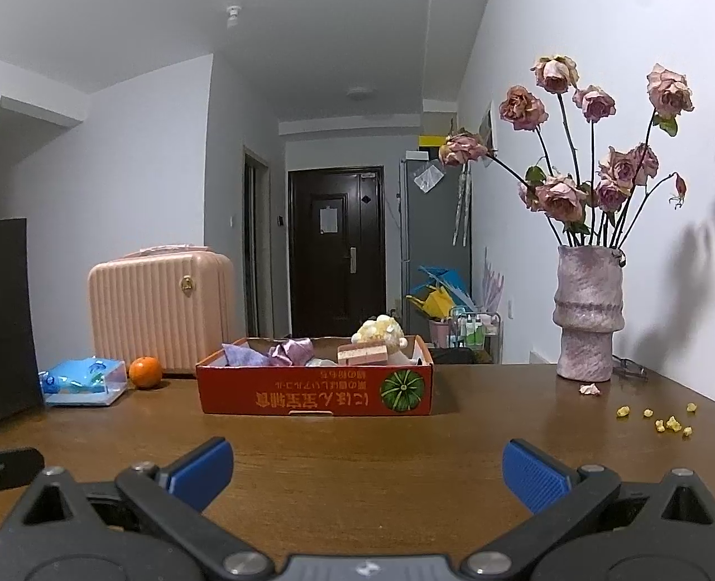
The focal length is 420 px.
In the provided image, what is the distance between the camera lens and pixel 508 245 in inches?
81.23

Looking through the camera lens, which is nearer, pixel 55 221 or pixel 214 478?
pixel 214 478

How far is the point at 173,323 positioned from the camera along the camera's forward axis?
72.7 cm

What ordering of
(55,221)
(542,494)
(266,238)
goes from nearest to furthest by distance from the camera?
(542,494)
(55,221)
(266,238)

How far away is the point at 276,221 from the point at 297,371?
437.4 centimetres

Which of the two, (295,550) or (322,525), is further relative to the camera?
(322,525)

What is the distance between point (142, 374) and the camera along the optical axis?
0.658 m

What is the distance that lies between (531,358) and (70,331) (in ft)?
11.946

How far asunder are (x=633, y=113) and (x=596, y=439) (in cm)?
75.2

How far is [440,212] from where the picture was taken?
3207 mm

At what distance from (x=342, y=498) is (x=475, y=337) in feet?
6.215

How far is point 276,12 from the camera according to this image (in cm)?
237.0

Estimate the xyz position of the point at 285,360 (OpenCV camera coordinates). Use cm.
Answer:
(-10.8, 10.3, 60.8)

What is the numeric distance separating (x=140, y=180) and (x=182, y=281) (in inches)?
108.94

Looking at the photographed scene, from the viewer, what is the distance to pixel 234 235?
3.542 metres

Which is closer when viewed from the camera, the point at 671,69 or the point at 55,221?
the point at 671,69

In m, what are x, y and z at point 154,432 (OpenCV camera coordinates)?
(-0.266, 0.176, 0.471)

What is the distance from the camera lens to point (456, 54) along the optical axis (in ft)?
9.089

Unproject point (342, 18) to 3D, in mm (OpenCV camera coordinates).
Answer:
(-121, -1966, 2519)

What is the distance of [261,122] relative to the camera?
4.107 metres

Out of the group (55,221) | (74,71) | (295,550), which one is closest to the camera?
(295,550)

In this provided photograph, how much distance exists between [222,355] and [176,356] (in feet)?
0.516

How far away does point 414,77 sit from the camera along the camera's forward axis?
3.547 meters
